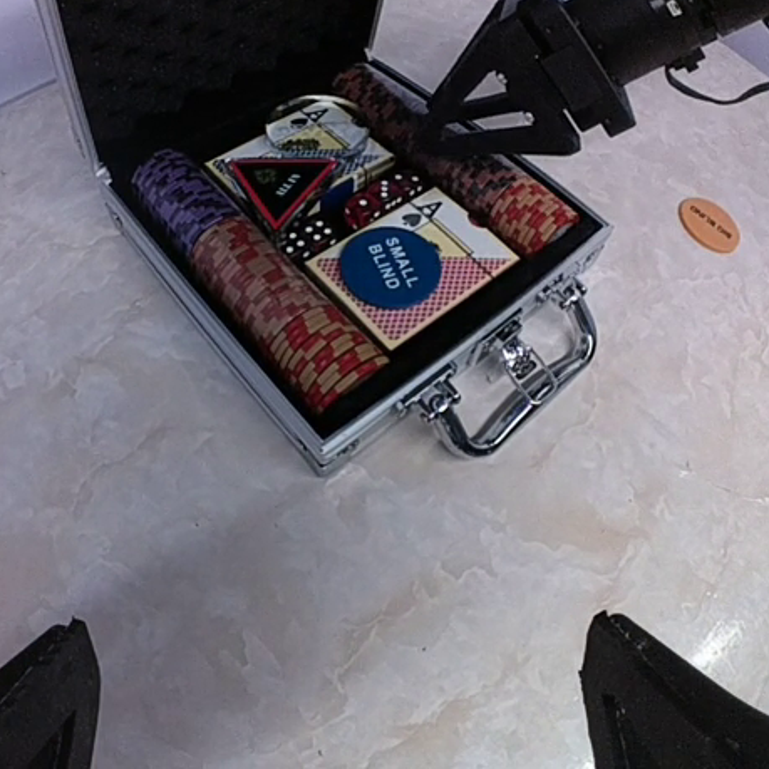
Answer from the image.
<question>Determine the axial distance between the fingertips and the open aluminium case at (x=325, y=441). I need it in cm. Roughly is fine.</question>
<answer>13 centimetres.</answer>
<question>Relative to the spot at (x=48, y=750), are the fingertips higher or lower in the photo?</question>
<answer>Higher.</answer>
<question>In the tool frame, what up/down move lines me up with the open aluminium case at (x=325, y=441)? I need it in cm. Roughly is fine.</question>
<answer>Down by 4 centimetres.</answer>
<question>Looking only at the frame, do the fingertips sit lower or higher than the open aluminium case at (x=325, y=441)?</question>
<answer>Lower.</answer>
